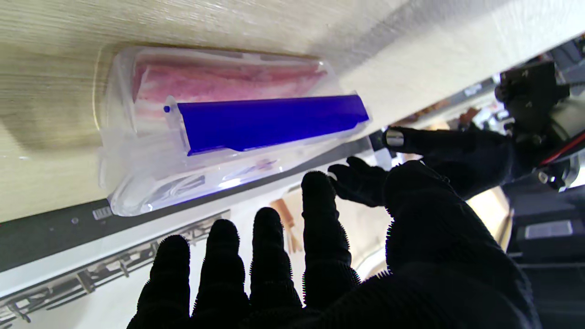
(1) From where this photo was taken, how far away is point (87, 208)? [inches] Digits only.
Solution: 16.7
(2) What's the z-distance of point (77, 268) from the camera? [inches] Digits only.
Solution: 15.3
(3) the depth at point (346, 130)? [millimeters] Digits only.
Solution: 183
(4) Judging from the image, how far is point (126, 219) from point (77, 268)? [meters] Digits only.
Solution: 0.101
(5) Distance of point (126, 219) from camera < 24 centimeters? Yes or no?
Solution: no
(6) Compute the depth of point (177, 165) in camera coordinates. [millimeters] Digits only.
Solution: 119
